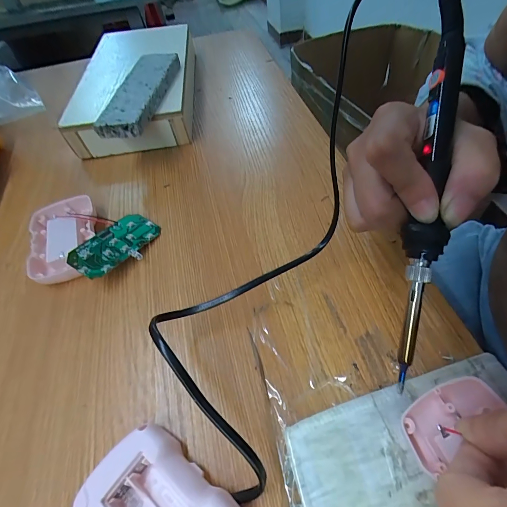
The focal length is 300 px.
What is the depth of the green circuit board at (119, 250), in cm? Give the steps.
Opposite edges: (78, 272), (154, 223)
Real size ≈ 7.9 cm
Apparent size = √((154 - 78)² + (272 - 223)²) = 90 px
Depth = focal length × real size / apparent size = 300 × 7.9 / 90 = 26.3 cm
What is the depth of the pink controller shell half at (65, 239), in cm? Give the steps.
Opposite edges: (61, 200), (61, 283)
Real size ≈ 7.5 cm
Apparent size = 283 - 200 = 83 px
Depth = focal length × real size / apparent size = 300 × 7.5 / 83 = 27.1 cm
